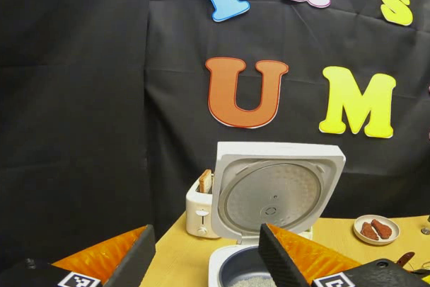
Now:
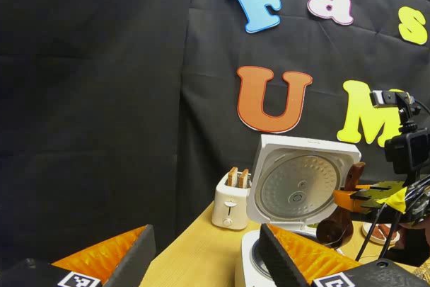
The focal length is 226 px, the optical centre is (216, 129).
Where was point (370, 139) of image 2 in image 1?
[356, 129]
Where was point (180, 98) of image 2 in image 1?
[145, 97]
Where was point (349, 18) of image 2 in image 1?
[325, 0]
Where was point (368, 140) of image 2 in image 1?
[354, 130]
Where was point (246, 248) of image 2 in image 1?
[213, 267]
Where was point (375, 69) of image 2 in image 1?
[357, 53]
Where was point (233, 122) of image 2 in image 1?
[205, 119]
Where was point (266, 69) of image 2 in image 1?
[237, 59]
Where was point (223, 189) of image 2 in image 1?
[194, 197]
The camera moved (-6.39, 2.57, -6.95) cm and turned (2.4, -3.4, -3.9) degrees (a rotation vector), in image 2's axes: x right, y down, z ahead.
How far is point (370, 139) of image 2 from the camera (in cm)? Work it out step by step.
In image 1: (356, 129)
Lens distortion: too large to triangulate
Depth: about 79.0 cm
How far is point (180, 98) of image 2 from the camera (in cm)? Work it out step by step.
In image 1: (145, 97)
Lens distortion: too large to triangulate
Depth: about 97.0 cm
